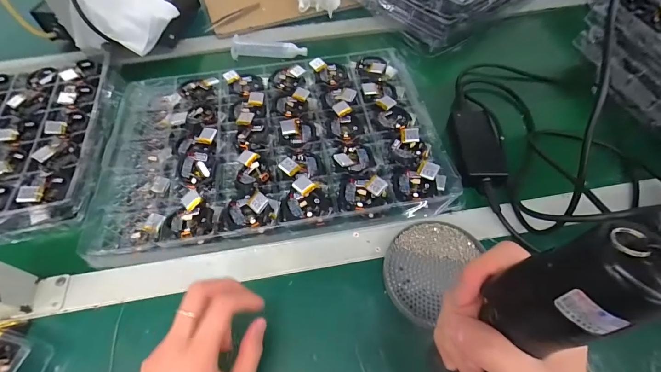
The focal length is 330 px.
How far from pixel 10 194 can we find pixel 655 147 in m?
0.878

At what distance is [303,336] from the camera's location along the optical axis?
12.91 inches

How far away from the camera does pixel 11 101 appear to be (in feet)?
1.634

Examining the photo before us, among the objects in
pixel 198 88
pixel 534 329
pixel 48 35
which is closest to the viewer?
pixel 534 329

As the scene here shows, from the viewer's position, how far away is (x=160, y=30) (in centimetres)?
56.6

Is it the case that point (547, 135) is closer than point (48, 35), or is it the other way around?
point (547, 135)

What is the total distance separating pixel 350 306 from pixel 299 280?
61 mm

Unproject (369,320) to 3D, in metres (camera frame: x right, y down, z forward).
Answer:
(0.040, 0.137, 0.334)

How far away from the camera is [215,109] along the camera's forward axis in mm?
480

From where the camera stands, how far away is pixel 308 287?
35.1 centimetres

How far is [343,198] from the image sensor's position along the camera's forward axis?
15.82 inches

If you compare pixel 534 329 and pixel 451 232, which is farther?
pixel 451 232

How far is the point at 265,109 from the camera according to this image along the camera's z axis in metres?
0.486

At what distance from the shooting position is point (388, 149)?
0.441 meters

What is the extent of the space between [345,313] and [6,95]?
0.613 metres

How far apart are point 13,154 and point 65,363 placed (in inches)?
12.17

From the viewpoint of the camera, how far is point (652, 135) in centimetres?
48.4

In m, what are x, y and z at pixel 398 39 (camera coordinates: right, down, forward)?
(0.130, -0.280, 0.626)

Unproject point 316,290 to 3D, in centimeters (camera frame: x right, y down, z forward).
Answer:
(-1.4, 11.1, 34.9)

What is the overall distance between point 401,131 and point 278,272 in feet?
0.807

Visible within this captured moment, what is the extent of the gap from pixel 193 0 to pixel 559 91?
71.8cm

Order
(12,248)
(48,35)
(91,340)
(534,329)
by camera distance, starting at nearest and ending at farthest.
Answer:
(534,329)
(91,340)
(12,248)
(48,35)

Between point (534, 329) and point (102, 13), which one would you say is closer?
point (534, 329)
